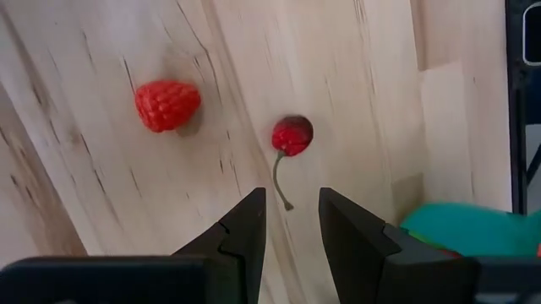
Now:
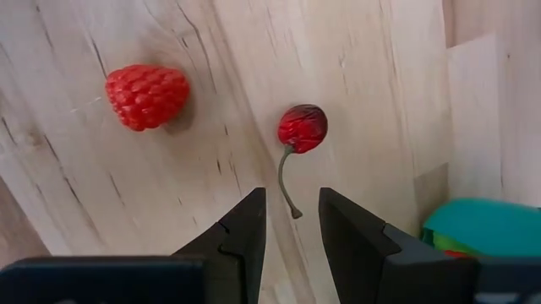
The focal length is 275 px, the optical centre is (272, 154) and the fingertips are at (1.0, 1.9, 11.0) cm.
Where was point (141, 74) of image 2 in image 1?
[163, 88]
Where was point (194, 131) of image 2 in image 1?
[202, 134]
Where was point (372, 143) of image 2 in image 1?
[353, 149]
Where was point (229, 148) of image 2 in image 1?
[230, 150]
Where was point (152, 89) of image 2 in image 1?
[172, 100]
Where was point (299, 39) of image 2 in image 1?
[291, 61]
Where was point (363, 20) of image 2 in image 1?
[345, 47]
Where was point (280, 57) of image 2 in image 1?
[274, 75]
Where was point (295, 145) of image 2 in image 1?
[286, 150]
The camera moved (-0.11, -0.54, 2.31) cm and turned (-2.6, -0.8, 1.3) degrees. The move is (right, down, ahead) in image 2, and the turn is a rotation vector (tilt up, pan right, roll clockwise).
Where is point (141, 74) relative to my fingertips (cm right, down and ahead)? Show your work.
In image 1: (163, 88)
Lens distortion: small
Corrected for the turn = (163, 88) rotated by (2.6, 0.8, -1.3) degrees = (165, 78)
Disparity in x = 165 - 141 = 24 px
Pixels from centre = 165 - 272 = -107 px
Depth = (focal length · move right - pixels from centre · move ahead) / disparity = (275 · (-0.11) - (-107) · 2.31) / 24 = (-30.25 - (-247.17)) / 24 = 216.92 / 24 = 9.0 cm
Right of the camera = (x - centre x) · depth / focal length = (141 - 272) · 9.0 / 275 = -4.3 cm
Down from the camera = (y - centre y) · depth / focal length = (74 - 154) · 9.0 / 275 = -2.6 cm
Offset = (right, down, depth) - fingertips = (-4.3, -2.6, 9.0) - (1.0, 1.9, 11.0) = (-5.3, -4.5, -2.0) cm
Between the fingers? no
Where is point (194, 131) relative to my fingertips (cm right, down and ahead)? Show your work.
In image 1: (202, 134)
Lens distortion: small
Corrected for the turn = (202, 134) rotated by (2.6, 0.8, -1.3) degrees = (205, 123)
Disparity in x = 205 - 194 = 11 px
Pixels from centre = 205 - 272 = -67 px
Depth = (focal length · move right - pixels from centre · move ahead) / disparity = (275 · (-0.11) - (-67) · 2.31) / 11 = (-30.25 - (-154.77)) / 11 = 124.52 / 11 = 11.3 cm
Right of the camera = (x - centre x) · depth / focal length = (194 - 272) · 11.3 / 275 = -3.2 cm
Down from the camera = (y - centre y) · depth / focal length = (131 - 154) · 11.3 / 275 = -0.9 cm
Offset = (right, down, depth) - fingertips = (-3.2, -0.9, 11.3) - (1.0, 1.9, 11.0) = (-4.2, -2.8, 0.3) cm
Between the fingers? no
